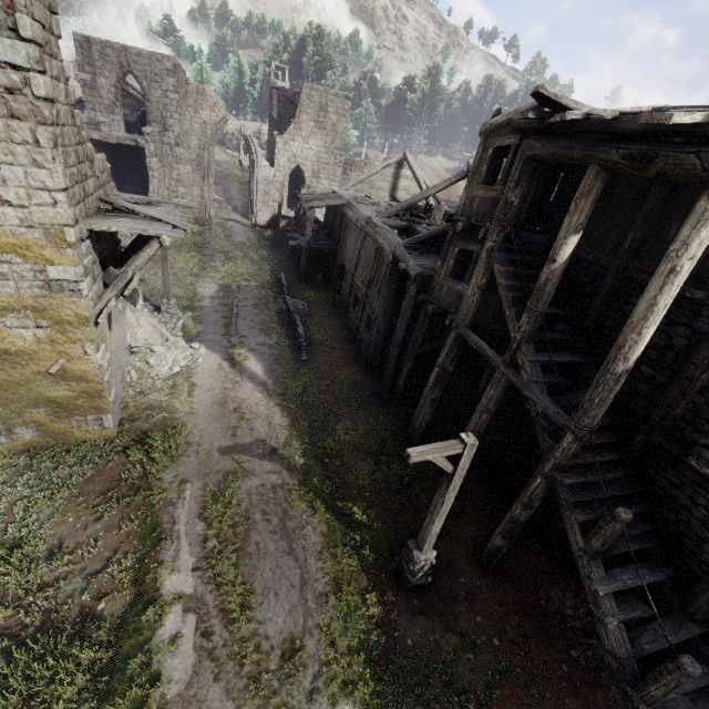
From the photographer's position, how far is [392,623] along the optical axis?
27.1 ft

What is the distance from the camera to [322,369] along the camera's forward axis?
1645 centimetres

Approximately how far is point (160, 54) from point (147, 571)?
103 feet

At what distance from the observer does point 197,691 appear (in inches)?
263

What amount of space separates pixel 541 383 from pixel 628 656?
5.24 m

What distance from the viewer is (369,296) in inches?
685

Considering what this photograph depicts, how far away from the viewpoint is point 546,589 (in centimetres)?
941

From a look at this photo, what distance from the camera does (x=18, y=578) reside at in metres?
7.97

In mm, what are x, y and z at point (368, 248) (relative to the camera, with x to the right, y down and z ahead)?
(704, -5377, 18016)

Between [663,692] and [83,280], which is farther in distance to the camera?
[83,280]

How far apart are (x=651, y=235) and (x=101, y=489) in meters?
15.3

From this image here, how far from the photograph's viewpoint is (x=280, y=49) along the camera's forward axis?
67.0m

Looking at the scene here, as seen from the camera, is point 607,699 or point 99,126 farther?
point 99,126

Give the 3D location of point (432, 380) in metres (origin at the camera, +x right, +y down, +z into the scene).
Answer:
(2.68, 0.89, 12.16)

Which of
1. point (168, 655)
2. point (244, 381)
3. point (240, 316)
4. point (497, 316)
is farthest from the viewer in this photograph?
point (240, 316)

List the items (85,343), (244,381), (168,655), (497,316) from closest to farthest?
(168,655), (85,343), (497,316), (244,381)

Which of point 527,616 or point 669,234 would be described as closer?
point 669,234

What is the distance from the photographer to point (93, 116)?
23.0 meters

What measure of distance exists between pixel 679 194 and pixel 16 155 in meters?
13.9

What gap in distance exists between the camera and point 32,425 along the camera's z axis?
1012 cm

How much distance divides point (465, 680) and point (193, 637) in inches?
231

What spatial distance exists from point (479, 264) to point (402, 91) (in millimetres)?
64128

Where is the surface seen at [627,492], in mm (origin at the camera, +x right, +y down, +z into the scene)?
(6003, 3032, 7793)
